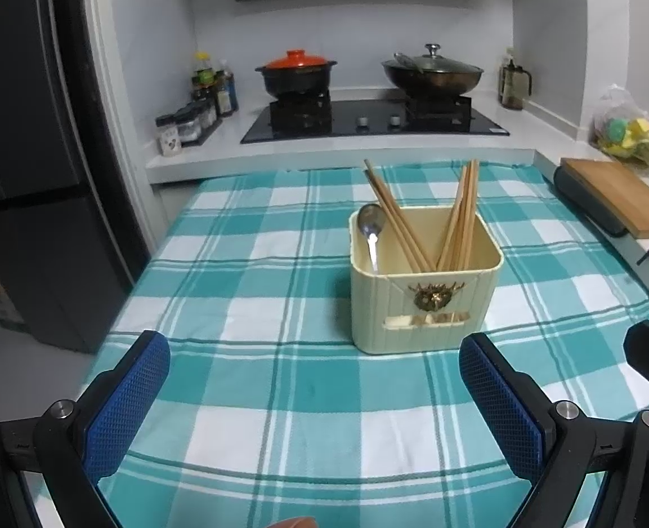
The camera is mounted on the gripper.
Please compare the cream rectangular plastic utensil holder near (424, 296) and the silver metal spoon near (371, 229) and say which is nearer to the camera.
=> The cream rectangular plastic utensil holder
distance from camera to the desk near (258, 313), in cm?
=> 46.6 centimetres
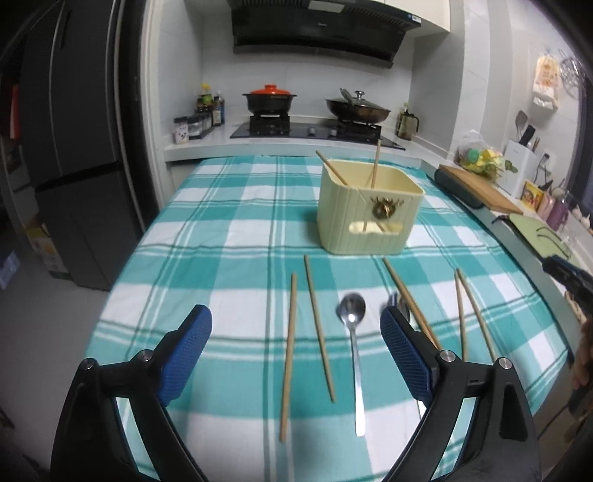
Please compare the cream utensil holder near (371, 215) and point (367, 104) and say which is nearer to the camera.
=> The cream utensil holder near (371, 215)
distance from camera to the metal spoon near (352, 334), in cm?
=> 26.4 centimetres
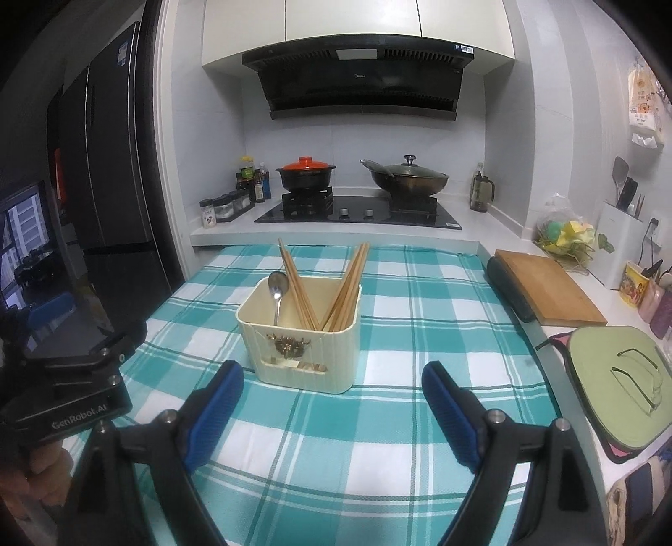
Please compare the teal checked tablecloth near (420, 319) and point (224, 248) and say which is nearer to the camera.
=> The teal checked tablecloth near (420, 319)
distance from camera to the metal spoon near (278, 292), in cm?
=> 41.8 centimetres
